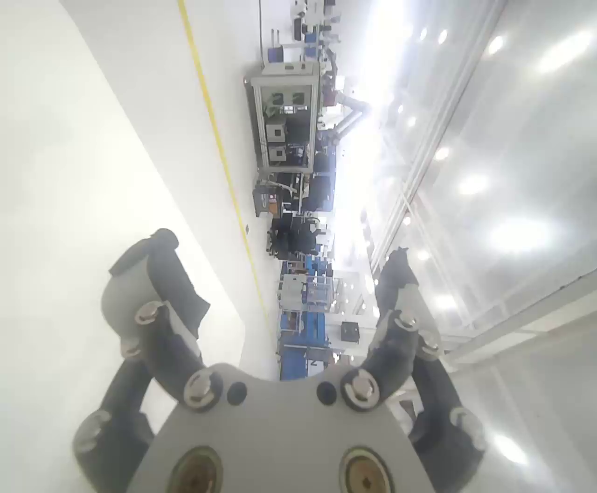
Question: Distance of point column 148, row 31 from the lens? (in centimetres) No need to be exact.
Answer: about 116 centimetres

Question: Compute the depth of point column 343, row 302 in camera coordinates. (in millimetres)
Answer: about 6142 millimetres

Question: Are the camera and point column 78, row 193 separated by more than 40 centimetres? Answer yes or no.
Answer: no

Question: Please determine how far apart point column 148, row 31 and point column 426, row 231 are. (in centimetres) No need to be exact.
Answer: about 537 centimetres

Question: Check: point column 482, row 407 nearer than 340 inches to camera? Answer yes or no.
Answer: yes

